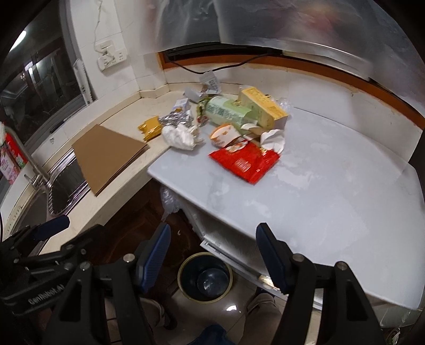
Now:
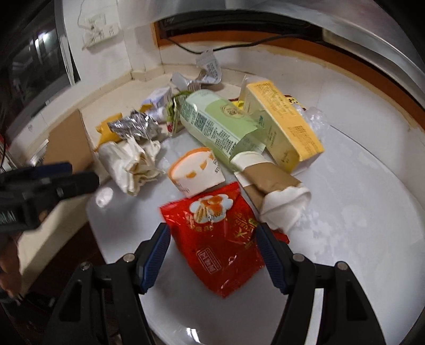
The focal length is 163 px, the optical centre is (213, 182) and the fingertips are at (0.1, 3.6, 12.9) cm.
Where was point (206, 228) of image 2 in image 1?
[237, 152]
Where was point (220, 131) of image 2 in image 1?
[233, 113]
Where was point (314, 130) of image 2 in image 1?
[283, 109]
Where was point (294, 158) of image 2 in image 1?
[272, 120]
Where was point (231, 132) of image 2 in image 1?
[239, 113]
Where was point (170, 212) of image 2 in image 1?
[215, 154]
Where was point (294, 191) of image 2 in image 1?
[273, 130]
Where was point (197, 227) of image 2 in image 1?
[232, 153]
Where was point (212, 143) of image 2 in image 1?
[230, 121]
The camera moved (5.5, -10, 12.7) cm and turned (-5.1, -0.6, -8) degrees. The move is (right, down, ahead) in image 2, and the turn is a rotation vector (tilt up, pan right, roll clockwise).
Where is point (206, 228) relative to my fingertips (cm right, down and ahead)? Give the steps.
Same point in image 1: (237, 152)
Lens distortion: small
Without the rotation = (237, 152) rotated by (5.1, 0.6, 8) degrees = (244, 141)
Disparity in y = 141 - 228 = -87 px
Pixels from centre = 141 - 182 = -41 px
Depth = (focal length · move down - pixels from centre · move ahead) / disparity = (163 · (-10) - (-41) · 12.7) / (-87) = (-1630 - (-520.7)) / (-87) = -1109.3 / (-87) = 12.8 cm
Right of the camera = (x - centre x) · depth / focal length = (206 - 213) · 12.8 / 163 = -0.5 cm
Down from the camera = (y - centre y) · depth / focal length = (228 - 182) · 12.8 / 163 = 3.6 cm
Offset = (right, down, depth) - fingertips = (-0.5, 3.6, 12.8) - (0.1, 3.6, 12.9) = (-0.6, 0.0, -0.1) cm
Between the fingers? yes
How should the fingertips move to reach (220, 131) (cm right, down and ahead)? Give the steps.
Same point in image 1: (233, 113)
Lens distortion: too large to triangulate
Depth ≈ 15.3 cm
Right of the camera ≈ 0.7 cm
Down from the camera ≈ -5.0 cm
Offset = (right, down, depth) - fingertips = (0.7, -5.0, 15.3) - (0.1, 3.6, 12.9) = (0.6, -8.6, 2.4) cm
Between the fingers? no
